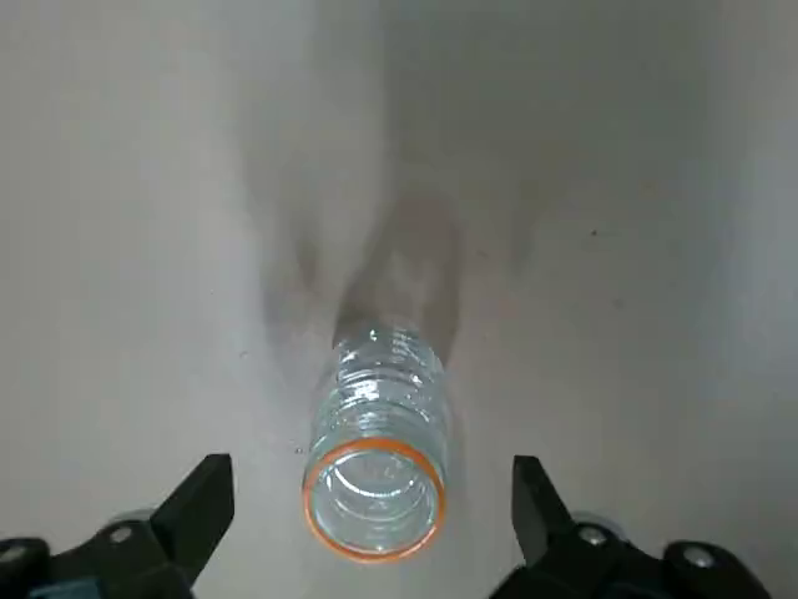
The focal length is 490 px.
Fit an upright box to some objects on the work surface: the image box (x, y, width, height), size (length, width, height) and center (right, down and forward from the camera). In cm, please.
- clear glass jar: [303, 326, 146, 237], [4.8, 4.8, 9.0], [-0.5, 4.8, 18.9] cm

